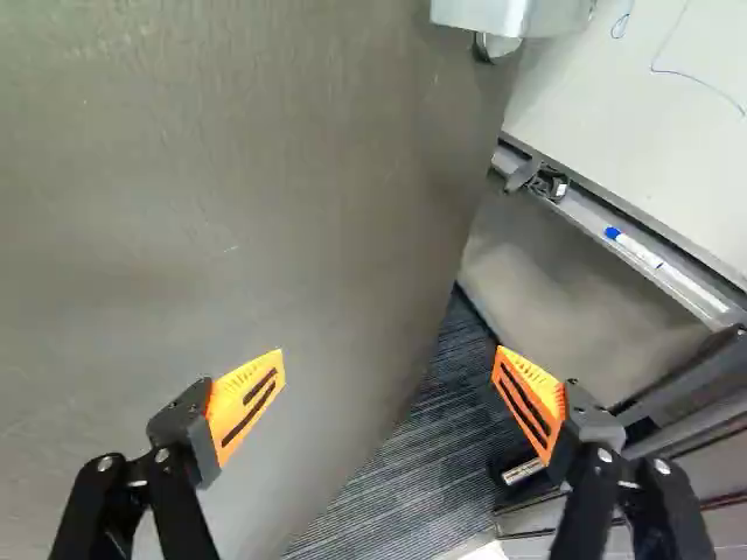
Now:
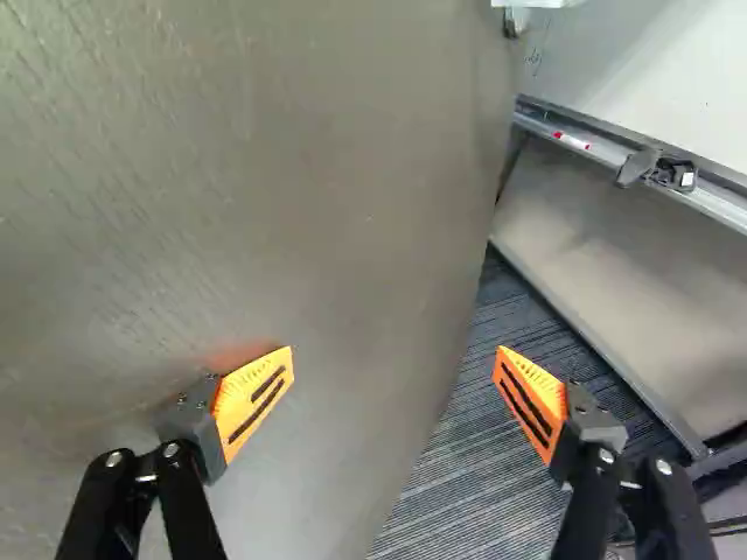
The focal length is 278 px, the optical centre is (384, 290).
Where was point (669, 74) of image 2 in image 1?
[553, 94]
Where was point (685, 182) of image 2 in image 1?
[559, 193]
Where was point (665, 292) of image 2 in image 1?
[555, 291]
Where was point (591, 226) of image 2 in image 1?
[504, 231]
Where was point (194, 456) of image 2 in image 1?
on the gripper
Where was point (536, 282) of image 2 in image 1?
[461, 280]
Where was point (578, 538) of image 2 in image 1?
on the gripper
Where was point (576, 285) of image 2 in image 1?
[491, 283]
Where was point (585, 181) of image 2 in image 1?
[501, 189]
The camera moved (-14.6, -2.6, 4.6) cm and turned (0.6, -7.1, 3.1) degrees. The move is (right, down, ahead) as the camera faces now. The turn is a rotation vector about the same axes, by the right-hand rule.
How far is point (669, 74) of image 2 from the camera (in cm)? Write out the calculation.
Match in image 1: (553, 94)
Lens distortion: too large to triangulate
Depth by eye ≈ 54.6 cm
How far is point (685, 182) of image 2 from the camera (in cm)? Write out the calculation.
Match in image 1: (559, 193)
Lens distortion: too large to triangulate
Depth by eye ≈ 55.8 cm
